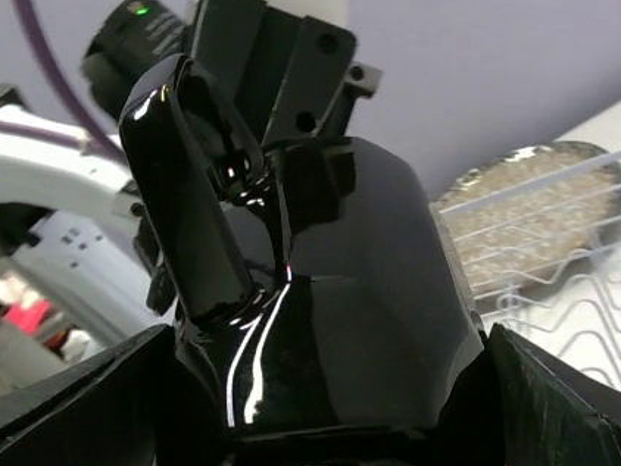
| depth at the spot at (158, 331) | 5.6 inches |
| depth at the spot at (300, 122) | 8.5 inches |
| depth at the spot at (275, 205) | 5.5 inches |
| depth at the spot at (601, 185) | 25.2 inches |
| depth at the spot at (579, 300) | 21.3 inches |
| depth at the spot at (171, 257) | 4.6 inches |
